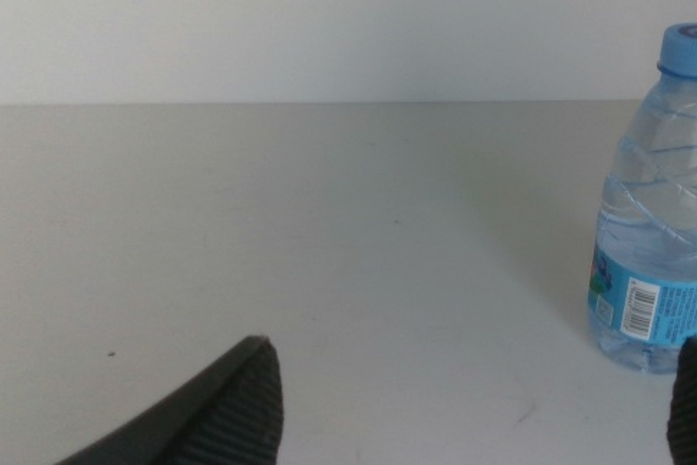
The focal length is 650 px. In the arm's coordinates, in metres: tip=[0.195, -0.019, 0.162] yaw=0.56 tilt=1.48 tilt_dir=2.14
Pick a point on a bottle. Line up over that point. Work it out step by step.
Bottle: pixel (670, 226)
Where the gripper would land: below the picture
Error right in the picture: about 0.088 m
Error up in the picture: about 0.153 m
Picture right, in the arm's axes = (cos(yaw), sin(yaw)) = (cos(0.56), sin(0.56)) = (0.847, 0.531)
Picture up, in the arm's axes = (-sin(yaw), cos(yaw)) = (-0.531, 0.847)
Move = error right * picture right + error up * picture up = 0.088 * (0.847, 0.531) + 0.153 * (-0.531, 0.847) = (-0.007, 0.176) m
New position = tip + move = (0.195, -0.019) + (-0.007, 0.176) = (0.188, 0.157) m
Length of the move = sqrt((-0.007)^2 + 0.176^2) = 0.176 m
Lined up to begin with (within 0.02 m)? 0.176 >= 0.02, so no
